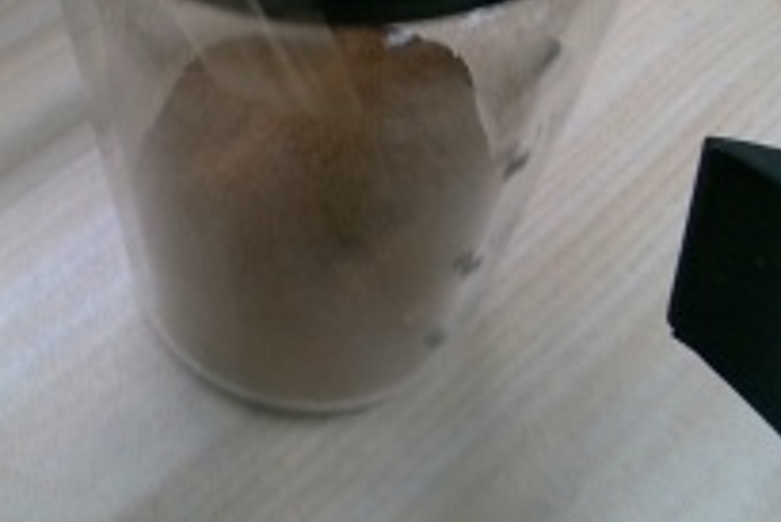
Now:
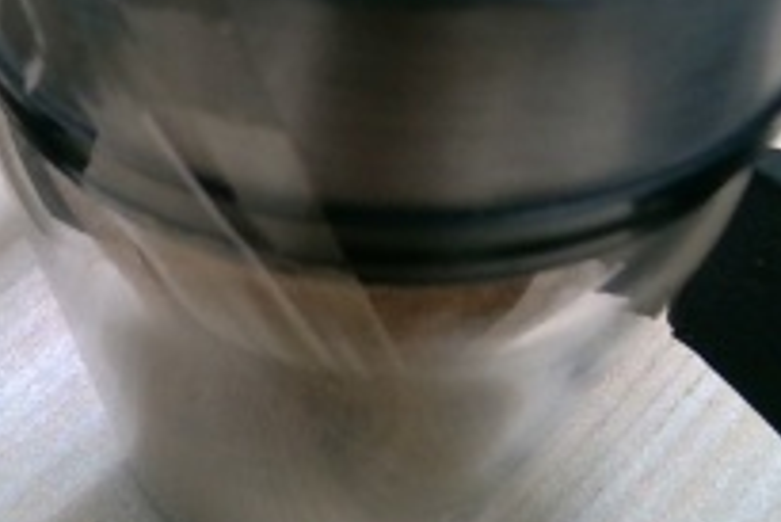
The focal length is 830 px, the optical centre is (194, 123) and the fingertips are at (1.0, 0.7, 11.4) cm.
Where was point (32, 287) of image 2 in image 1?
[62, 183]
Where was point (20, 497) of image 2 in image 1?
[53, 348]
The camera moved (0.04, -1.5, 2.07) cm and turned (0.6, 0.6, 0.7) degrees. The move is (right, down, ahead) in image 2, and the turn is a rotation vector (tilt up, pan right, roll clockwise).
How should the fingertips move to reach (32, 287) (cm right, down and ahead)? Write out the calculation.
Same point in image 1: (62, 183)
Lens distortion: small
Corrected for the turn = (62, 183) rotated by (-0.6, -0.6, -0.7) degrees = (54, 194)
Disparity in y = 194 - 287 = -93 px
Pixels from centre = 194 - 123 = 71 px
Depth = (focal length * move down - pixels from centre * move ahead) / disparity = (830 * (-1.5) - 71 * 2.07) / (-93) = (-1245 - 146.97) / (-93) = -1391.97 / (-93) = 15.0 cm
Right of the camera = (x - centre x) * depth / focal length = (32 - 194) * 15.0 / 830 = -2.9 cm
Down from the camera = (y - centre y) * depth / focal length = (287 - 123) * 15.0 / 830 = 3.0 cm
Offset = (right, down, depth) - fingertips = (-2.9, 3.0, 15.0) - (1.0, 0.7, 11.4) = (-3.9, 2.3, 3.6) cm
If I closed now, would that point be between the fingertips? no
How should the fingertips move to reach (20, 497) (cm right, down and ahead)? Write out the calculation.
Same point in image 1: (53, 348)
Lens distortion: small
Corrected for the turn = (53, 348) rotated by (-0.6, -0.6, -0.7) degrees = (46, 360)
Disparity in y = 360 - 497 = -137 px
Pixels from centre = 360 - 123 = 237 px
Depth = (focal length * move down - pixels from centre * move ahead) / disparity = (830 * (-1.5) - 237 * 2.07) / (-137) = (-1245 - 490.59) / (-137) = -1735.59 / (-137) = 12.7 cm
Right of the camera = (x - centre x) * depth / focal length = (20 - 194) * 12.7 / 830 = -2.7 cm
Down from the camera = (y - centre y) * depth / focal length = (497 - 123) * 12.7 / 830 = 5.7 cm
Offset = (right, down, depth) - fingertips = (-2.7, 5.7, 12.7) - (1.0, 0.7, 11.4) = (-3.7, 5.0, 1.3) cm
If I closed now, would that point be between the fingertips? no
